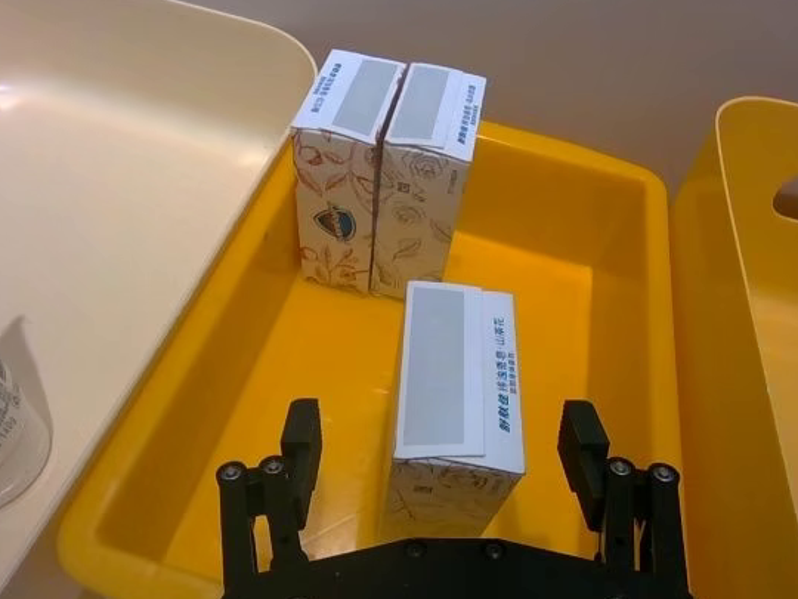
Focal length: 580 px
Question: The carton seen at [339, 126] less wide than 0.6 inches? Yes or no?
Answer: no

Question: From end to end, how long is the carton seen at [339, 126]? Give it in inches. Tell me briefly.
Answer: Roughly 4.3 inches at its longest.

Question: At what distance from the camera does the carton seen at [339, 126] appear? Give it in inches. Tell me briefly.
Answer: I'd say 9.0 inches.

